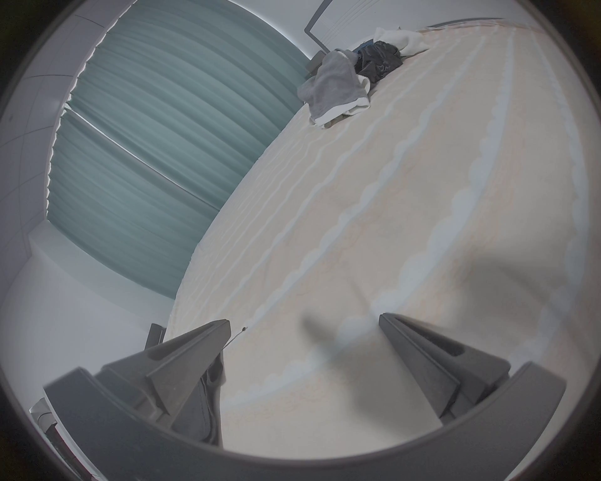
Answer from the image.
Find the distance between the spot at (345, 183) and the spot at (325, 385). In meters, please. No need to be exact.
0.18m

Measure how far the spot at (232, 155) and the spot at (188, 209) are from each other. In meters, please. No need to be exact.
0.70m

What is the direct line distance between the spot at (163, 162) and the spot at (185, 327) in meters? No need to be exact.
1.53m

Between the spot at (163, 162) and the spot at (188, 209), which is further from where the shot was taken?
the spot at (188, 209)

I'd like the distance from the camera to the spot at (325, 385). In meters, please. No need to be exact.
0.08m

How much distance separates the camera from the spot at (185, 327) in meters? No need to be exact.
0.39m

Depth estimate for the spot at (330, 128), please. In meters, please. No need to be exact.
0.29m

